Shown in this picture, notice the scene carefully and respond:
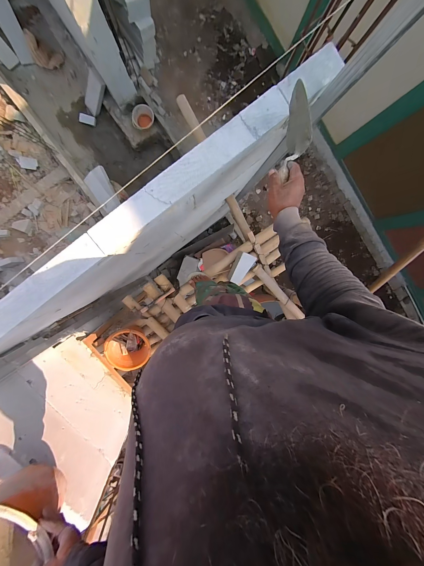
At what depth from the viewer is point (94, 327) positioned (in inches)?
53.57

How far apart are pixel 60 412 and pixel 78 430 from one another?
0.099 meters

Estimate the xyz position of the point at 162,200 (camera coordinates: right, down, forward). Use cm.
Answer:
(-12.9, -21.2, 56.3)

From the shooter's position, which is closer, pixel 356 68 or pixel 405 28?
pixel 405 28

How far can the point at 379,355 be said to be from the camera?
0.632 feet

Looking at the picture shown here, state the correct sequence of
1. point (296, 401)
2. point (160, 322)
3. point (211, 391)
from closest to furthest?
point (296, 401)
point (211, 391)
point (160, 322)

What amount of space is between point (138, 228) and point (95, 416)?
2.870ft

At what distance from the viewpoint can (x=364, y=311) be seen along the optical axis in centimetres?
28.3

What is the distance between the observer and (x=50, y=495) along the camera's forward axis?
57.1cm

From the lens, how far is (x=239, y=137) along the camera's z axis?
0.555 metres

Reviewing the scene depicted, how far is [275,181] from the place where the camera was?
1.692 ft

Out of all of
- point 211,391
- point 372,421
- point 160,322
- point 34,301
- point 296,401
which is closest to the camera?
point 372,421

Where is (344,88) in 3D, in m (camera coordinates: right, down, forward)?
(0.296, -0.435, 0.488)

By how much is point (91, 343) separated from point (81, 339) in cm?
6.6

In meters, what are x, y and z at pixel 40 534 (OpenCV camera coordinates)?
(-0.381, 0.560, 0.485)

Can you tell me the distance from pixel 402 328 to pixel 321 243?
0.271 m

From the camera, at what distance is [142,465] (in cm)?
22.6

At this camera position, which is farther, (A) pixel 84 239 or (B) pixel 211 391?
(A) pixel 84 239

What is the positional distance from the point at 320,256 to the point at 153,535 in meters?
0.449

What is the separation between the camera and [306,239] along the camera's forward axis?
453 mm

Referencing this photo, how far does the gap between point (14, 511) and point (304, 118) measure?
1.079m

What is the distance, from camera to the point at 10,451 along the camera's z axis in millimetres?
637
